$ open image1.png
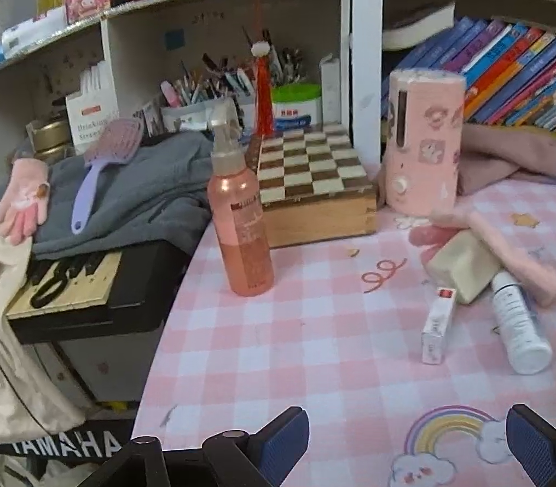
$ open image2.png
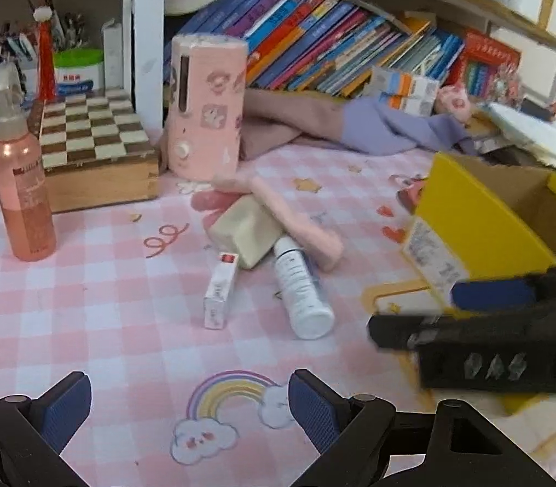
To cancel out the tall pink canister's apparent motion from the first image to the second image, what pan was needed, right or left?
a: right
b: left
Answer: b
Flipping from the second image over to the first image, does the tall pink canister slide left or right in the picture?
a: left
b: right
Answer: b
